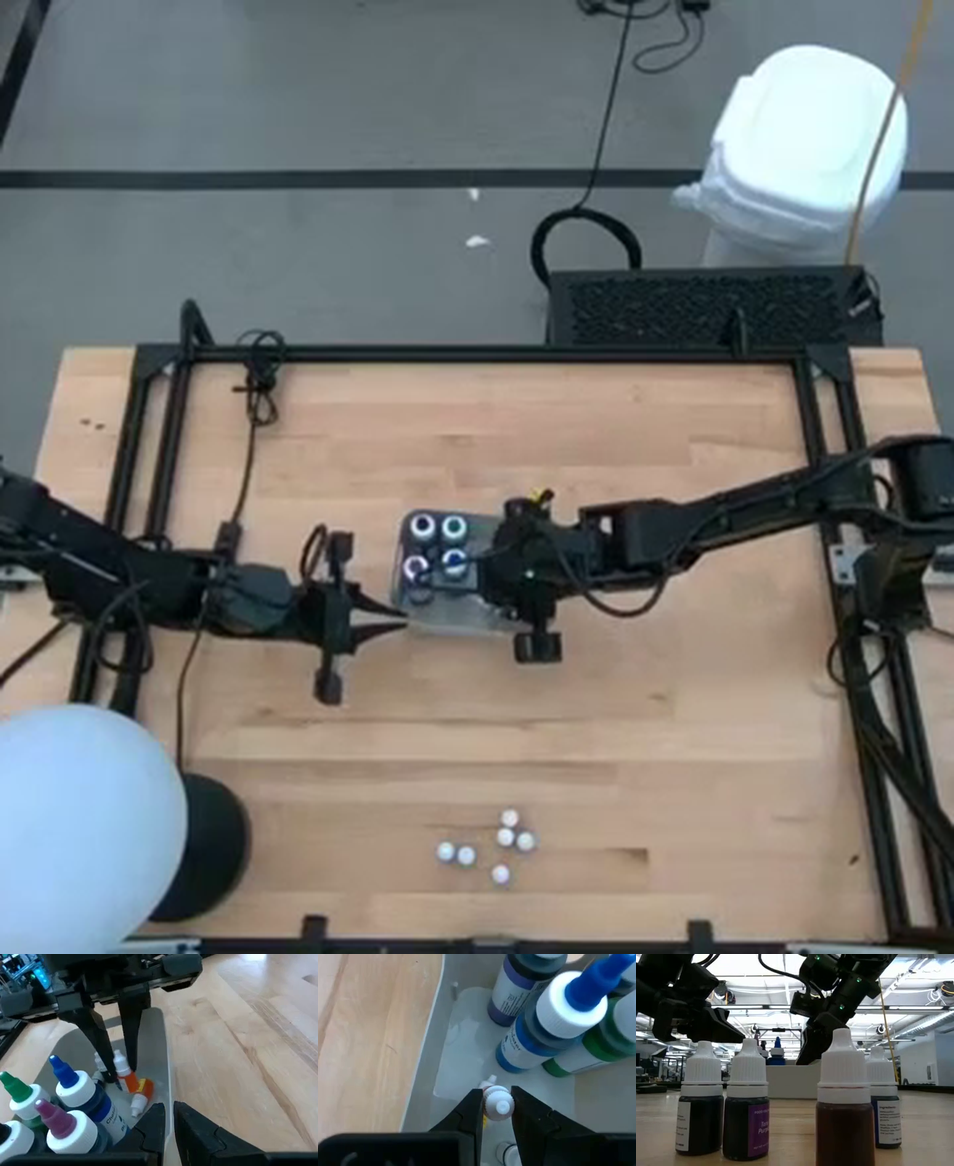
Centering the tool tip on the small orange bottle located at (133,1084) calls for a sideways translation of 2.6 cm to the left.
The gripper's remaining advance to be level with the small orange bottle located at (133,1084) is 10.1 cm.
